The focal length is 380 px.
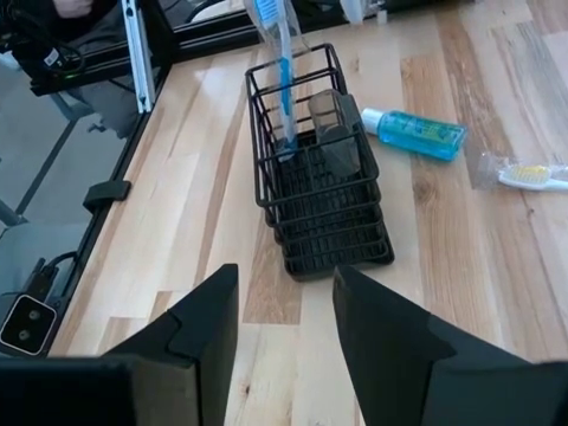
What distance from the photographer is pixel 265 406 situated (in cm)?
25.9

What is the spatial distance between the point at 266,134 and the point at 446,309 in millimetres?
188

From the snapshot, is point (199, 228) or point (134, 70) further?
point (134, 70)

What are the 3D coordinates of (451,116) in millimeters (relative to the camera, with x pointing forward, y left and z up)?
(368, -154, 89)

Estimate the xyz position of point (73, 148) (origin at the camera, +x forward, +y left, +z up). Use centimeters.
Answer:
(204.9, 118.2, 36.3)

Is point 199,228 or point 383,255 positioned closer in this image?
point 383,255

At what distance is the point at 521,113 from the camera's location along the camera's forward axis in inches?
13.77

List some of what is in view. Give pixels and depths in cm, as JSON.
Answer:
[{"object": "small blue bottle", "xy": [418, 131], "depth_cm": 34.2}]

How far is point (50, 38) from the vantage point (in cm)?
59.3

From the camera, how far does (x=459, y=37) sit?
0.431 m

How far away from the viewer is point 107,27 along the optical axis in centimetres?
61.0

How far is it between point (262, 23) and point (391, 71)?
0.766 feet

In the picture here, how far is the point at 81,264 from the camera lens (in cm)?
38.2

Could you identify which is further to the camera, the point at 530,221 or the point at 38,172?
the point at 38,172

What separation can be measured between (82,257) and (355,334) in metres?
0.379

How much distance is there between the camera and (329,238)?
29.2cm

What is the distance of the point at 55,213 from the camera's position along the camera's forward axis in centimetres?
176.5

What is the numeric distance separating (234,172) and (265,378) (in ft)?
0.693
